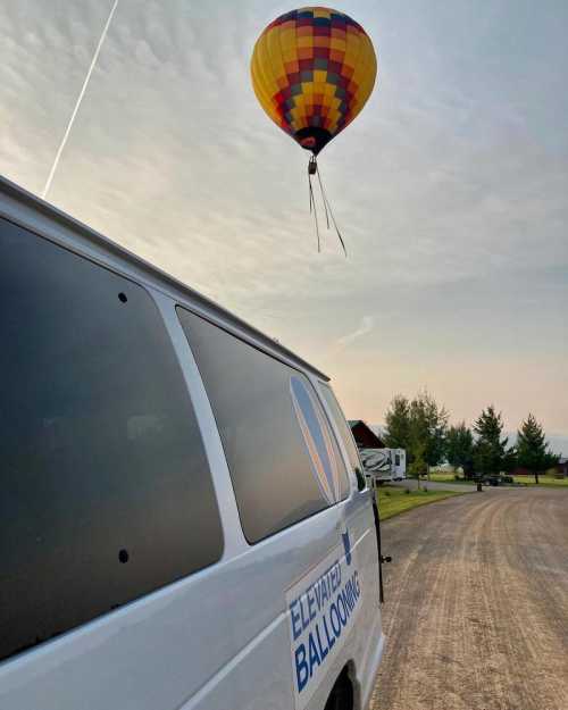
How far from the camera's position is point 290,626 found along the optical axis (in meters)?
1.72

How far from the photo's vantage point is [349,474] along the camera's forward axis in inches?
136

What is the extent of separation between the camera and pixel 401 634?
5348 mm

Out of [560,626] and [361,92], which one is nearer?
[560,626]

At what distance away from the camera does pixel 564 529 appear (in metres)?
13.9

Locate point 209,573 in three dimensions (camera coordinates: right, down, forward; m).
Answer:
(-0.17, 0.50, 1.30)

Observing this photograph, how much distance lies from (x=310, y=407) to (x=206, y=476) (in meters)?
1.53

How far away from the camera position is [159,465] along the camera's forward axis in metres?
1.25

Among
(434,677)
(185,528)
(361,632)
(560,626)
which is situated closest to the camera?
(185,528)

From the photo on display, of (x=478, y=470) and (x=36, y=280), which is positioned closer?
(x=36, y=280)

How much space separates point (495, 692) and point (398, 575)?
4.00 meters

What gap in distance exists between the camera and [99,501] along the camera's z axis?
1.04 meters

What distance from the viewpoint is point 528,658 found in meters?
4.77

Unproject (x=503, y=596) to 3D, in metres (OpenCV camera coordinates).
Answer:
(2.66, 2.93, 6.89)

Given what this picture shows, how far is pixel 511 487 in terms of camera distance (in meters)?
48.2

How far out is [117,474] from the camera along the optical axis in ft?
3.63

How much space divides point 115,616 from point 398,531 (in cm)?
1311

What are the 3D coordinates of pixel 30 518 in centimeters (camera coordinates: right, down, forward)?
(-40, 26, 89)

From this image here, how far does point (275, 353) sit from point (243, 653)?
4.62 feet

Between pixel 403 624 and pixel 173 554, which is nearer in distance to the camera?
pixel 173 554

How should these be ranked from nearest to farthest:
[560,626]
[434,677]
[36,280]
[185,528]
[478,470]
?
[36,280]
[185,528]
[434,677]
[560,626]
[478,470]

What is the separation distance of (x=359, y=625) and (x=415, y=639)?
280 cm

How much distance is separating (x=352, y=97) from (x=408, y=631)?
12.7 metres
